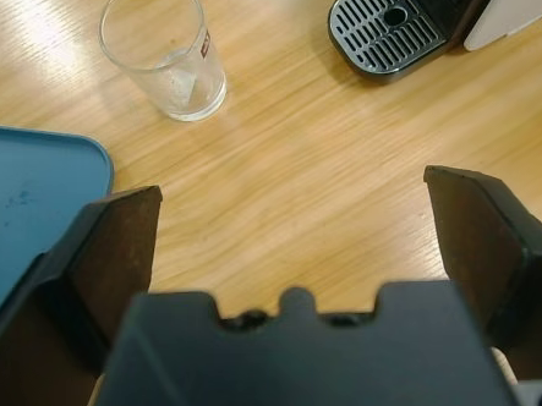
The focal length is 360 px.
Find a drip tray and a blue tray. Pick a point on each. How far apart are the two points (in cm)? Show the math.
Drip tray: pixel (382, 31), depth ≈ 29.8 cm
Blue tray: pixel (1, 190), depth ≈ 31.4 cm
Gap across the image ≈ 35.1 cm
Depth gap = 31.4 - 29.8 = 1.6 cm
Total distance = sqrt(gap across the image^2 + depth gap^2) = sqrt(35.1^2 + 1.6^2) = 35.1 cm
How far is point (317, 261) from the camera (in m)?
0.291
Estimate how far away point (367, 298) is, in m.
0.285
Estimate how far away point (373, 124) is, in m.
0.310
